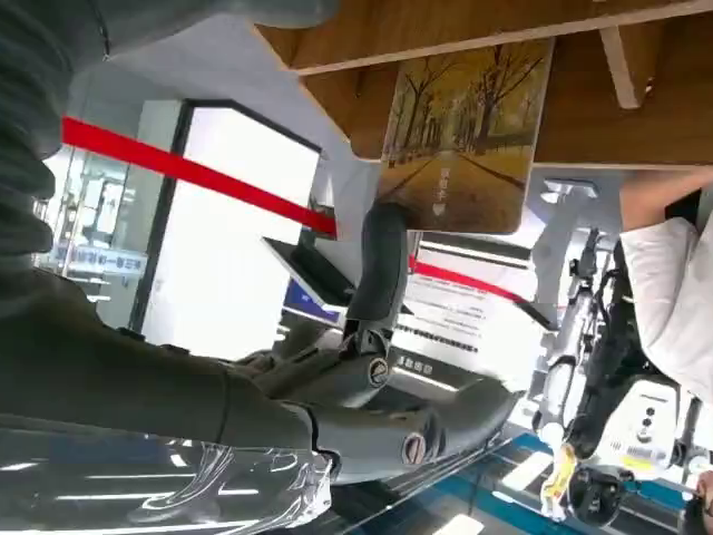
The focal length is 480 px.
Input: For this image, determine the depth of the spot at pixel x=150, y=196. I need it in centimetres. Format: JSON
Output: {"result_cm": 357.4}
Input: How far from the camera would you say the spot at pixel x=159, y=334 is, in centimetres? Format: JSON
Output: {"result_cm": 345.0}
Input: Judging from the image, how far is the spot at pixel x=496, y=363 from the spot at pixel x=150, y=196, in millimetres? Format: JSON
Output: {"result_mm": 5536}
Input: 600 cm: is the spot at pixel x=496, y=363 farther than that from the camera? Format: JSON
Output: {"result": true}
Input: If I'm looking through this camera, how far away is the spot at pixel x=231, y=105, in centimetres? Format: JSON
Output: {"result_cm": 346.3}
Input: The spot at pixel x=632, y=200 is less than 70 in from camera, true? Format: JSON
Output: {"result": true}
